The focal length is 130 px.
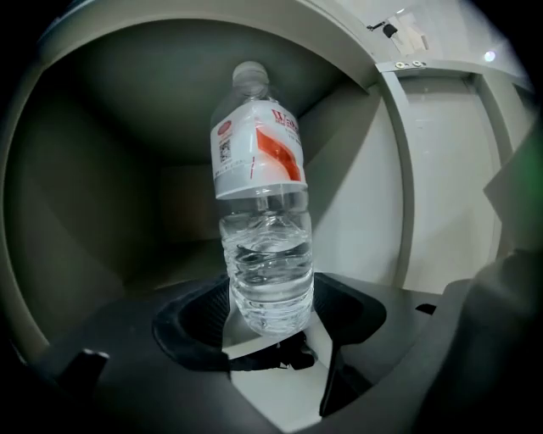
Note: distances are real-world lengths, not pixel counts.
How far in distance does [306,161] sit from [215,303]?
19.2 centimetres

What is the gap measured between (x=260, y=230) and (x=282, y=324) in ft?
0.23

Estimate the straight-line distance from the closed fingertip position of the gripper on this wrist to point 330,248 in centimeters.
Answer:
8.2

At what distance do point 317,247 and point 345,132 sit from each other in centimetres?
15.0

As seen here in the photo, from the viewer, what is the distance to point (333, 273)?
5.93 inches

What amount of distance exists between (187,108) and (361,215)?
23.7 cm

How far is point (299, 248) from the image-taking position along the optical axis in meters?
0.07

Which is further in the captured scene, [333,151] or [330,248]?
[330,248]

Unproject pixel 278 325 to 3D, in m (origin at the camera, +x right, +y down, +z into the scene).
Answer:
(0.005, 0.076, 0.072)

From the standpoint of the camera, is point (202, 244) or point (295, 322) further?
point (202, 244)

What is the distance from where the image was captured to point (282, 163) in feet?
0.21

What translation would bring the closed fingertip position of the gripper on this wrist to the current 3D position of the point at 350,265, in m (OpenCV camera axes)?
(0.082, 0.004, 0.018)

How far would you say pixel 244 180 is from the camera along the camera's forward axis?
6.5cm

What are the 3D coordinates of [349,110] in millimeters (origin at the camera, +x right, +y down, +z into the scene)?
(82, -111, 99)

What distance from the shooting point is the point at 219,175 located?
0.247 ft

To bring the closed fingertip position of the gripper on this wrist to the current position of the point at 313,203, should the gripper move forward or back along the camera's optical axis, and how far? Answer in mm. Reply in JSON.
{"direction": "forward", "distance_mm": 65}

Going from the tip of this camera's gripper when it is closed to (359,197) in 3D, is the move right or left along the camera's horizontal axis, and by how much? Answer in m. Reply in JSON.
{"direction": "right", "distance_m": 0.080}

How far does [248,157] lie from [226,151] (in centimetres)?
1.8

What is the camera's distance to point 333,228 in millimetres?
149

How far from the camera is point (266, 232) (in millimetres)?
68

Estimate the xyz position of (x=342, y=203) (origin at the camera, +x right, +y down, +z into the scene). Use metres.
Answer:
(0.080, -0.014, 0.133)

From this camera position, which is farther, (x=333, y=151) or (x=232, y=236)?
(x=333, y=151)

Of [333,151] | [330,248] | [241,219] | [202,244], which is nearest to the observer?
[241,219]

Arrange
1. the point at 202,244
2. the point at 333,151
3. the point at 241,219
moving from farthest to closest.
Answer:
the point at 202,244 > the point at 333,151 > the point at 241,219

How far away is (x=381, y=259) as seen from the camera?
0.10 meters

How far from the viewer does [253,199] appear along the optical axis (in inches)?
2.59

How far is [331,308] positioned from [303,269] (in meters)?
0.03
